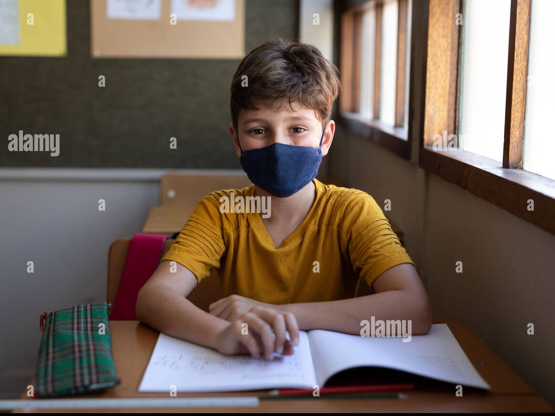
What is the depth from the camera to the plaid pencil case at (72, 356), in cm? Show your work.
Edge pixels: (76, 305), (75, 396)
True span parallel to the image plane ≈ 12.7 cm
Span in the image = sqrt((76 - 75)^2 + (396 - 305)^2) = 91 px
Focal length ≈ 650 px
Depth = focal length * true span / span in the image = 650 * 12.7 / 91 = 90.7 cm
